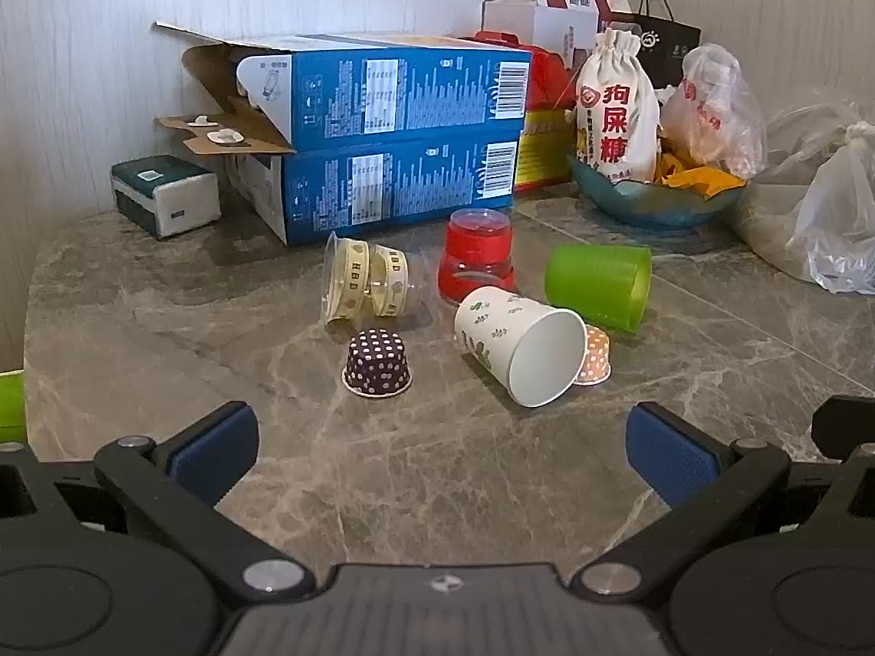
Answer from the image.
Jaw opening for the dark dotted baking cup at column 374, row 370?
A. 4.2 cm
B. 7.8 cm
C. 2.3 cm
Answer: A. 4.2 cm
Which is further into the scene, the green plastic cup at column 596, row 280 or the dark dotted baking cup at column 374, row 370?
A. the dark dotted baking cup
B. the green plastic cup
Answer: B. the green plastic cup
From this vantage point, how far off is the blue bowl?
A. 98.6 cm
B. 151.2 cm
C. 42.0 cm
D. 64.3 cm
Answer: D. 64.3 cm
